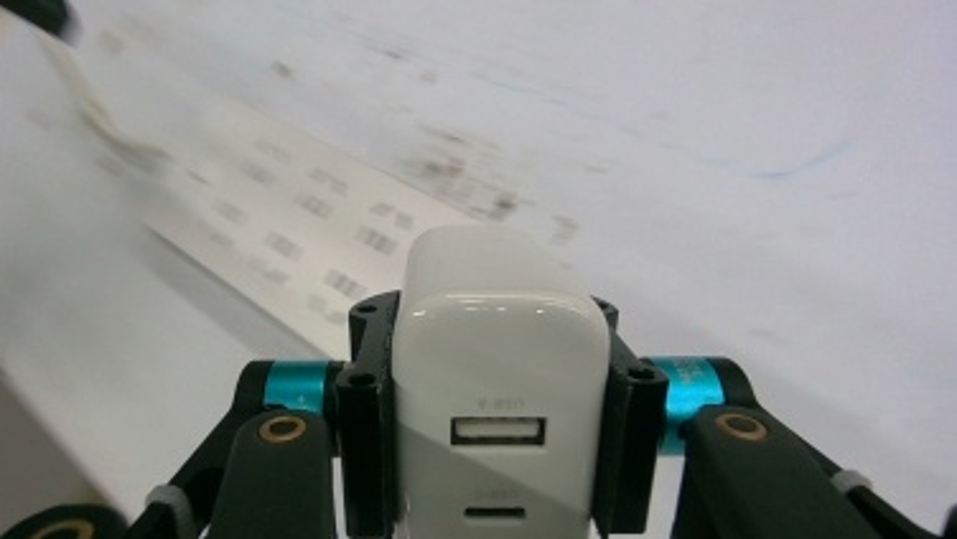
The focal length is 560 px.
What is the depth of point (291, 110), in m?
0.335
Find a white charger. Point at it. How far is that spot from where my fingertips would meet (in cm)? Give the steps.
Where the fingertips would meet: at (463, 336), depth ≈ 11.2 cm
White charger: at (500, 359), depth ≈ 7.6 cm
Forward = object depth − fingertip depth = 7.6 − 11.2 = -3.6 cm
Right of the fingertips ≈ 0.2 cm
Down from the fingertips ≈ 0.1 cm
Straight-line distance = √(forward² + right² + down²) = √((-3.6)² + 0.2² + 0.1²) = 3.6 cm
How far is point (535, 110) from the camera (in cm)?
28.6
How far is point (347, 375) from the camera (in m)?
0.078
